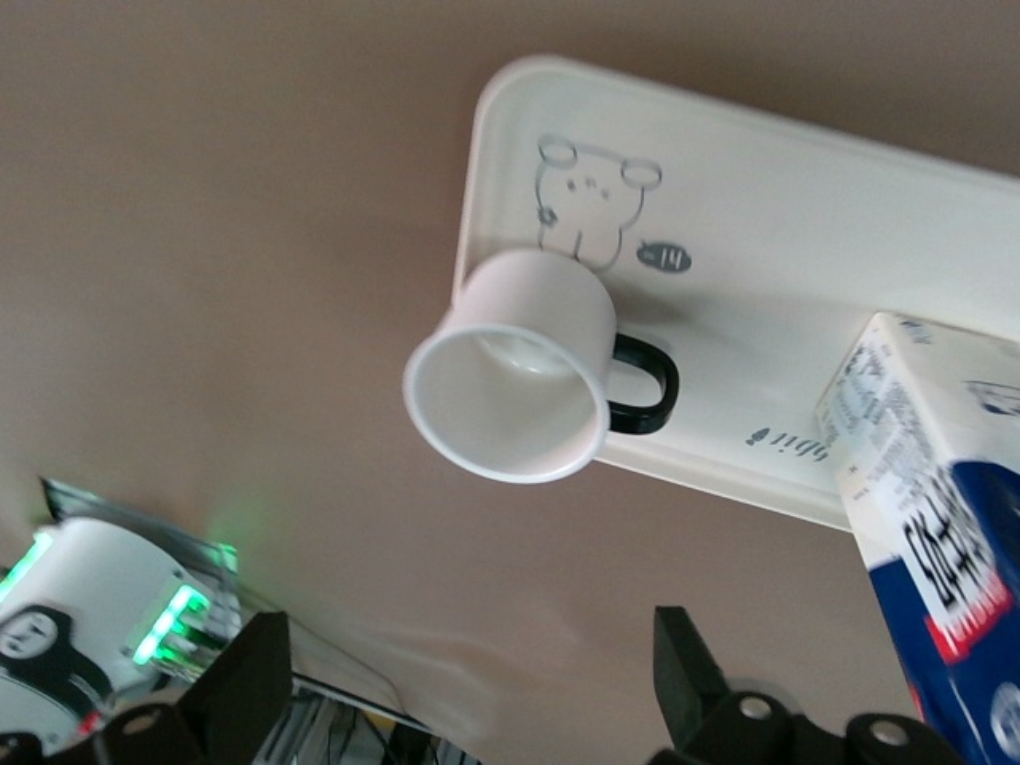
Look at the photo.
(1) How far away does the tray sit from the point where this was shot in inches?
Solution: 11.7 inches
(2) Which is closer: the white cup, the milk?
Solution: the milk
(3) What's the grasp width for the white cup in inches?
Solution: 3.5 inches
